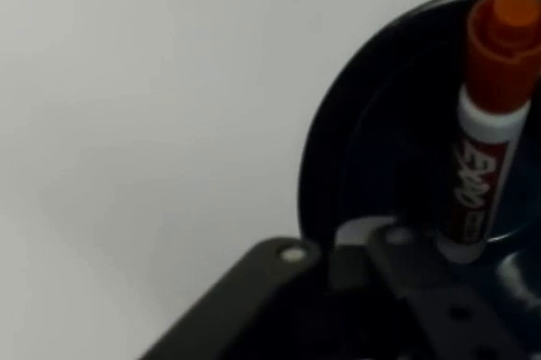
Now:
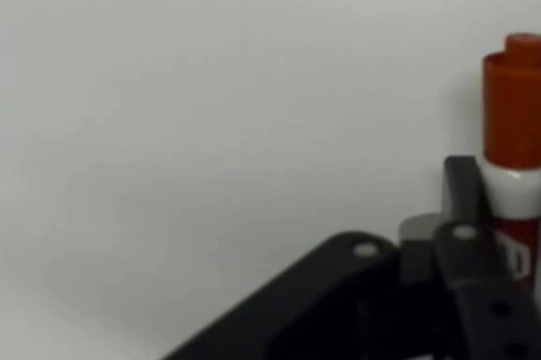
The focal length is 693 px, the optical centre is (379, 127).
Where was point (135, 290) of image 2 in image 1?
out of view
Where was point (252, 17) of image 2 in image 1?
out of view
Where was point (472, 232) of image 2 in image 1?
on the gripper
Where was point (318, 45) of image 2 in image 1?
out of view
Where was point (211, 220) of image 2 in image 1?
out of view
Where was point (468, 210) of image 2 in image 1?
on the gripper
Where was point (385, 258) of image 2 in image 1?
on the gripper
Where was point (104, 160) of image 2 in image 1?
out of view
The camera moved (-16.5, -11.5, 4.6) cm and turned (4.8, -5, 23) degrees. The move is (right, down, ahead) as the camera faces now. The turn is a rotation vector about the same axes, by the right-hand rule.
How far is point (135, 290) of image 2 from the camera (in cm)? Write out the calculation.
Match in image 1: out of view, so can't triangulate
Depth by eye ≈ 19.1 cm
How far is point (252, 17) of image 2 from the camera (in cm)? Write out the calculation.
Match in image 1: out of view, so can't triangulate
Depth by eye ≈ 18.5 cm
